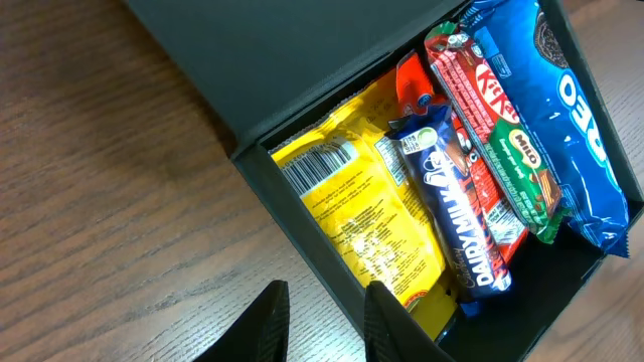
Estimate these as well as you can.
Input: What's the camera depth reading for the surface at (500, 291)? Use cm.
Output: 20 cm
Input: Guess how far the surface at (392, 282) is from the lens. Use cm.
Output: 19 cm
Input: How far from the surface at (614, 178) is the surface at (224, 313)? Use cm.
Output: 25 cm
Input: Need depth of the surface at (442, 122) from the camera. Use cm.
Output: 17 cm
